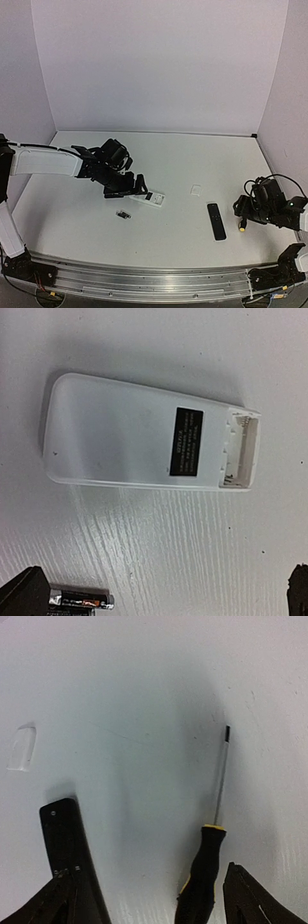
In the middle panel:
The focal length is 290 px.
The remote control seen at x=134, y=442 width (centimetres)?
My estimate is 5.2 cm.
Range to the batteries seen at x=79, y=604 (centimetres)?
14.3 cm from the camera.
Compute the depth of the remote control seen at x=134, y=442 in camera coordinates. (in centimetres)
Roughly 14.3 cm.
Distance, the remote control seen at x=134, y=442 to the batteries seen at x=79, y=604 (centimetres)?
The distance is about 10.0 cm.
